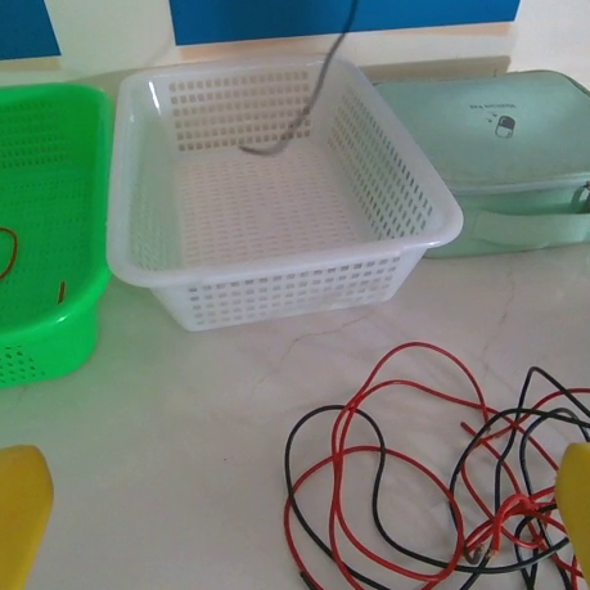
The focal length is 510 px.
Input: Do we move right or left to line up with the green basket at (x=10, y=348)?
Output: Left!
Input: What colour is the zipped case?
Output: The zipped case is pale green.
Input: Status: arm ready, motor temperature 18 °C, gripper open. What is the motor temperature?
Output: 18 °C
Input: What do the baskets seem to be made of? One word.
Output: Plastic
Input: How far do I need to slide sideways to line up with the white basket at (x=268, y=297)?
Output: Estimate: 0.023 m to the left.
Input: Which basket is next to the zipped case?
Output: The white basket
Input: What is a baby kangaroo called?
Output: A joey
